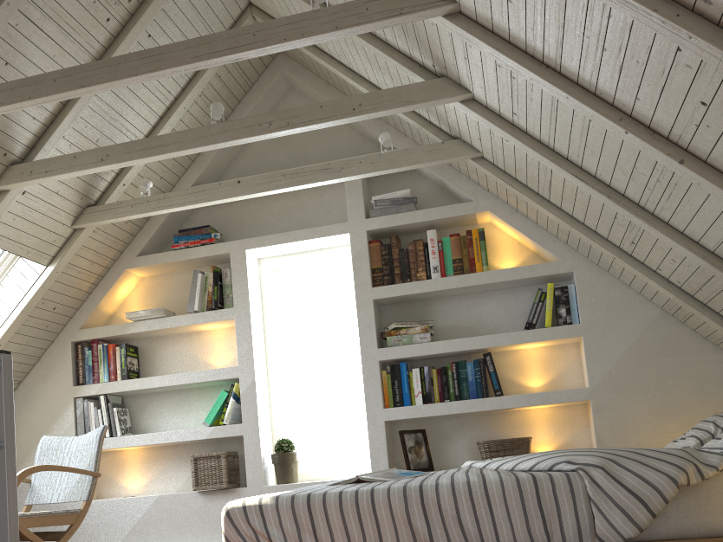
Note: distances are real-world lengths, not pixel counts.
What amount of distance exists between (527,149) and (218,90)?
199 centimetres

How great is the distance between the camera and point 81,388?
4.35m

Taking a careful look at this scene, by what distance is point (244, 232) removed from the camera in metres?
4.57

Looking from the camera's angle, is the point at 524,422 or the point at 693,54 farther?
the point at 524,422

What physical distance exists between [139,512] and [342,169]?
2195 millimetres

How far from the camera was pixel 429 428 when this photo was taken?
13.4 feet

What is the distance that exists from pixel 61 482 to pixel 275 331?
1565 millimetres

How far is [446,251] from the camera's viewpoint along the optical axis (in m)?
4.13

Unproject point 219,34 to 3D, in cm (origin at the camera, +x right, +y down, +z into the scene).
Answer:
(-47, -77, 261)

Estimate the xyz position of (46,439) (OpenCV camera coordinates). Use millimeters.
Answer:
(-1483, 786, 3469)

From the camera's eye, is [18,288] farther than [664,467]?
Yes

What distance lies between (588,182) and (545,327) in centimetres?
123

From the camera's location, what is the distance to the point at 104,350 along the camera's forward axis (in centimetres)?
439

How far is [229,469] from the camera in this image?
408cm

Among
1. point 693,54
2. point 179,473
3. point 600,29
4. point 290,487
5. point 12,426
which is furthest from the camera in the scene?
point 179,473

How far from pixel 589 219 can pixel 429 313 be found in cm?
114

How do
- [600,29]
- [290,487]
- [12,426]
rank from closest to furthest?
[12,426] < [600,29] < [290,487]

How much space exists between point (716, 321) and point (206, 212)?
9.37ft

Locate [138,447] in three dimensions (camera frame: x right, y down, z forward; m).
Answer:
(-1.30, 1.02, 4.31)

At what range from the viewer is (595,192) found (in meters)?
2.90

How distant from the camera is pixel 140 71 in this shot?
2.65m

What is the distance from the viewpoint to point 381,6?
2.50 meters
